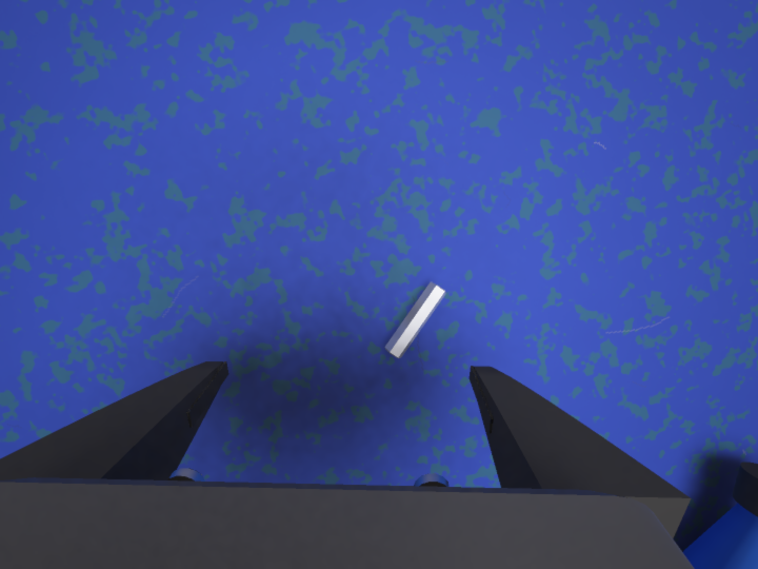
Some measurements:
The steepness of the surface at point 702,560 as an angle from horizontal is 71 deg.
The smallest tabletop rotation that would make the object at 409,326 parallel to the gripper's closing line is 56 deg.
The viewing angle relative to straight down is 7 deg.
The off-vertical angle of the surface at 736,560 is 4 deg.
